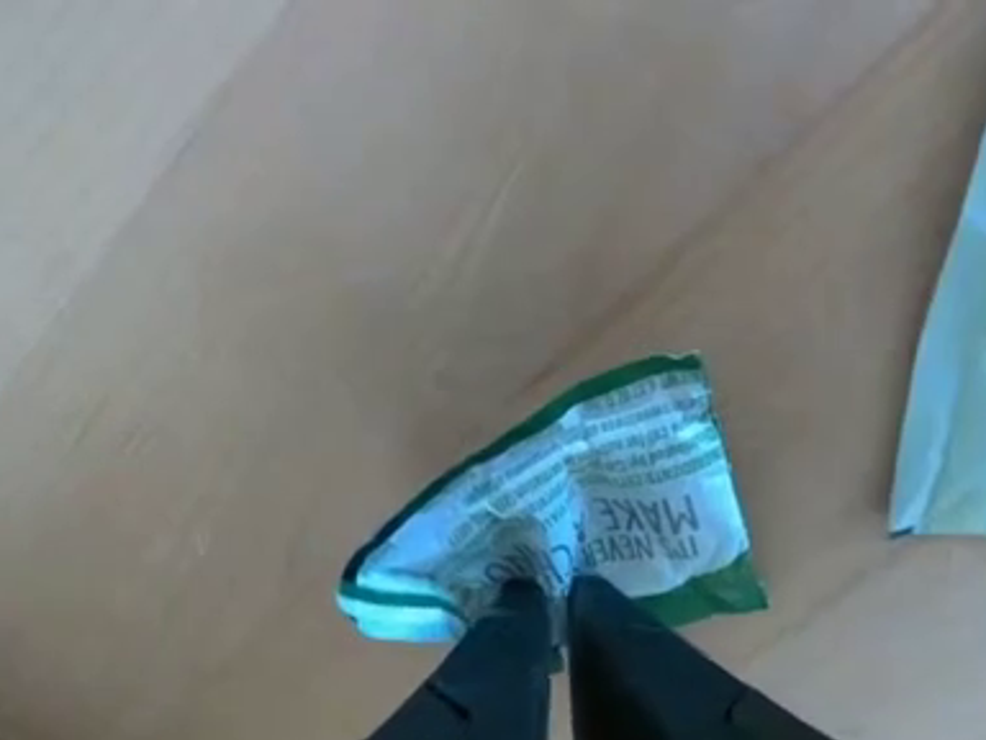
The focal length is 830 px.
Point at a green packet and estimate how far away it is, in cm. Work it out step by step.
Pixel: (594, 497)
Edges: (341, 580), (730, 476)
Size in the image = sqrt((730 - 341)^2 + (580 - 476)^2) = 403 px
Actual size: about 5.1 cm
Depth = focal length * actual size / size in the image = 830 * 5.1 / 403 = 10.5 cm
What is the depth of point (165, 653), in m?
0.124
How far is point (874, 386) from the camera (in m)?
0.096
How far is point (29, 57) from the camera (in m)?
0.091
